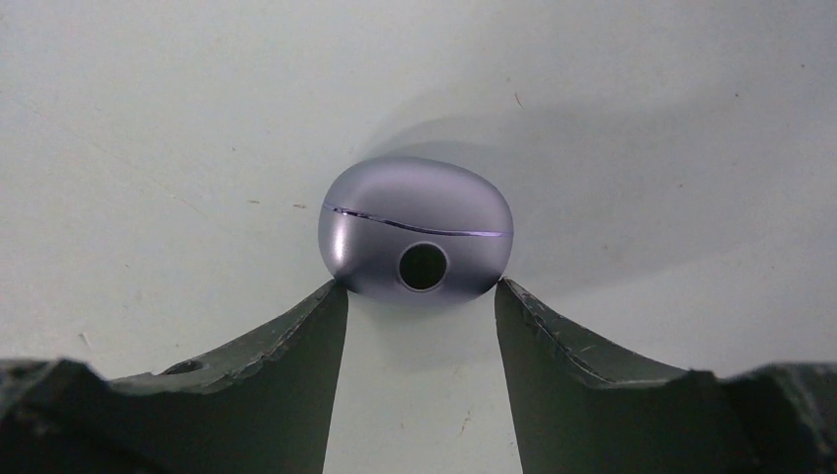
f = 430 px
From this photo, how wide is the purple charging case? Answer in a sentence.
It's about 6.3 centimetres across.
